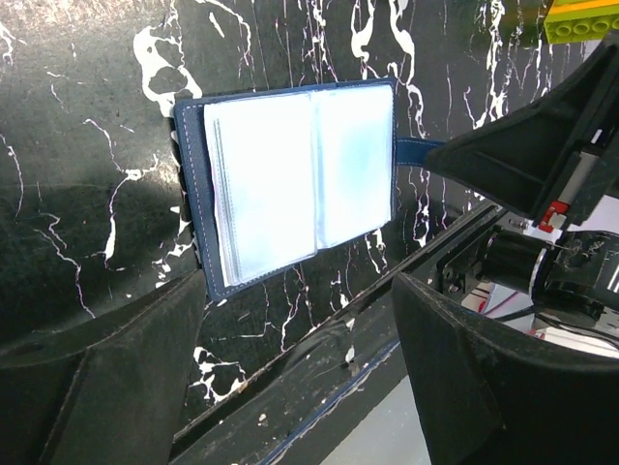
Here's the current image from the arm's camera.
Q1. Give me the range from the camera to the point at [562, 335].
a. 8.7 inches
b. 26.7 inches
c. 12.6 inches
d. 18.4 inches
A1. b.

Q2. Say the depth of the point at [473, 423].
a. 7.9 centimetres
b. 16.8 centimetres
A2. a.

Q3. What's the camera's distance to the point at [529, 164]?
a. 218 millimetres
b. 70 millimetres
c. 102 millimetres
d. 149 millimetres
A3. a.

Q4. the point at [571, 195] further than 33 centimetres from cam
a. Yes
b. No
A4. b.

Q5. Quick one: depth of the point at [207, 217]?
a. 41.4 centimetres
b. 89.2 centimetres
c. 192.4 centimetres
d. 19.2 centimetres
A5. d.

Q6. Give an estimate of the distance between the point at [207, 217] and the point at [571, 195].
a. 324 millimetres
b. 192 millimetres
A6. b.

